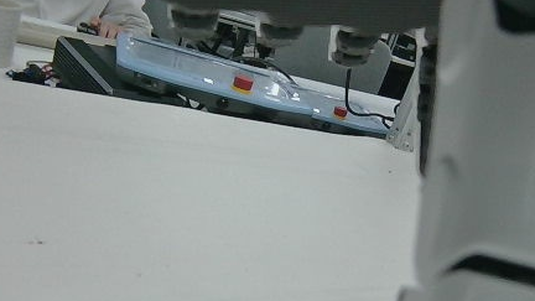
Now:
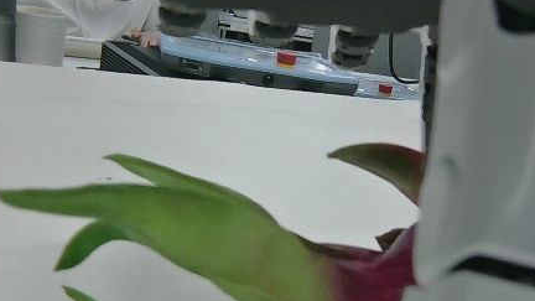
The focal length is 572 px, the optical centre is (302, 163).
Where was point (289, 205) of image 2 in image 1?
[218, 280]
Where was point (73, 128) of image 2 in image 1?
[9, 169]
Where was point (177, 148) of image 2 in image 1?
[115, 199]
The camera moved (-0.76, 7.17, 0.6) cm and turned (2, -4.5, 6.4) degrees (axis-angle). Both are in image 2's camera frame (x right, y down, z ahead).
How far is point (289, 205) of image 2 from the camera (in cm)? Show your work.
Match in image 1: (218, 280)
Lens distortion: small
Without the rotation = (218, 280) rotated by (-2, 4.5, -6.4) degrees = (278, 306)
Parallax in y = 306 - 205 = 101 px
Pixels from centre = 306 - 163 = 143 px
Depth = (focal length · move down - pixels from centre · move ahead) / parallax = (572 · 7.17 - 143 · 0.6) / 101 = (4101.24 - 85.8) / 101 = 4015.44 / 101 = 39.8 cm
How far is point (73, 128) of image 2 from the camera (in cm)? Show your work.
Match in image 1: (9, 169)
Lens distortion: small
Without the rotation = (9, 169) rotated by (-2, 4.5, -6.4) degrees = (67, 217)
Parallax in y = 217 - 128 = 89 px
Pixels from centre = 217 - 163 = 54 px
Depth = (focal length · move down - pixels from centre · move ahead) / parallax = (572 · 7.17 - 54 · 0.6) / 89 = (4101.24 - 32.4) / 89 = 4068.84 / 89 = 45.7 cm
